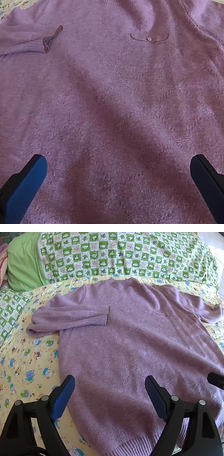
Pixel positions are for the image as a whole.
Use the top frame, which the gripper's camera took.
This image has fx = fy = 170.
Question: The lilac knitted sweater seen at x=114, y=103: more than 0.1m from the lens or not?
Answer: yes

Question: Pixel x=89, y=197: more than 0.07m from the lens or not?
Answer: yes

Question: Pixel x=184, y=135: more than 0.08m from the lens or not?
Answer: yes

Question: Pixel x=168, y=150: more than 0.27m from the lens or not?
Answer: no

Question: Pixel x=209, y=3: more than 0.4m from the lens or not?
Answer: no

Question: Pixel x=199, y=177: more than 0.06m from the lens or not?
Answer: yes

